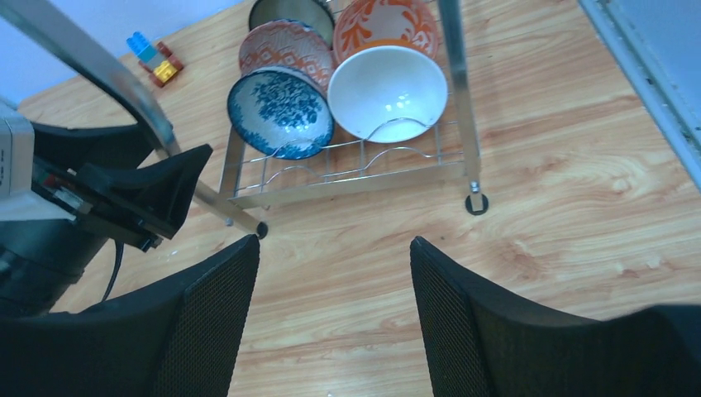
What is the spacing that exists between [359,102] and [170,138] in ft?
0.62

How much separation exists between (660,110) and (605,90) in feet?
0.18

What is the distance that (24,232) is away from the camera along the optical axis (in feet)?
0.70

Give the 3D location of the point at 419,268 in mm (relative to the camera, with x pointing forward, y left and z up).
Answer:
(127, -26, -26)

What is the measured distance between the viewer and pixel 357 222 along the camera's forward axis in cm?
41.2

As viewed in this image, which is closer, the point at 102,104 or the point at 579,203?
the point at 579,203

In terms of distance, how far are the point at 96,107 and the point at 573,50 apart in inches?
32.50

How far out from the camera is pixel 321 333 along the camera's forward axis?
374mm

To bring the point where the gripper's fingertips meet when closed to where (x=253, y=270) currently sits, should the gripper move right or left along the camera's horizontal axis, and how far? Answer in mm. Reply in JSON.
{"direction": "left", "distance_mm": 31}

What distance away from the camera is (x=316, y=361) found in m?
0.36

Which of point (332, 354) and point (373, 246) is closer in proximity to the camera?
point (332, 354)

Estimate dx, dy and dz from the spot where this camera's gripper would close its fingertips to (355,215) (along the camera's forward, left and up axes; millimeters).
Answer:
(267, -16, -3)

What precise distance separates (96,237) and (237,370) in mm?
228

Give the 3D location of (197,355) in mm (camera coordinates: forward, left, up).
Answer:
(89, 38, -40)

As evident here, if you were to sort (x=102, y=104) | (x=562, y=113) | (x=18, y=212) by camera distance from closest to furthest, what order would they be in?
(x=18, y=212) < (x=562, y=113) < (x=102, y=104)

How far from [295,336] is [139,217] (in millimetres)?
213

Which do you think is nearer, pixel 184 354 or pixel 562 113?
pixel 184 354

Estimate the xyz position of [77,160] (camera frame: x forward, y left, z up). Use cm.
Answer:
(25.6, 19.6, 2.7)

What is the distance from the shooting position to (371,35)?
0.41 meters

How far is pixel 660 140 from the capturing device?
13.26 inches

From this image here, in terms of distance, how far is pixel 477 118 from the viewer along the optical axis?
413mm

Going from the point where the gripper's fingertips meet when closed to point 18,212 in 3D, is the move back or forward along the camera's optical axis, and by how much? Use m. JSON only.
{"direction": "forward", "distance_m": 0.042}

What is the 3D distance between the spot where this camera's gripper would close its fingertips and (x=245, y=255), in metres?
0.04

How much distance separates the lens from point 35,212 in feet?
0.65

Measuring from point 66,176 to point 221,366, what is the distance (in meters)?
0.18

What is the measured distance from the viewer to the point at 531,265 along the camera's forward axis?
33.2 cm

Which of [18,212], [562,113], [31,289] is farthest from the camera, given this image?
[562,113]
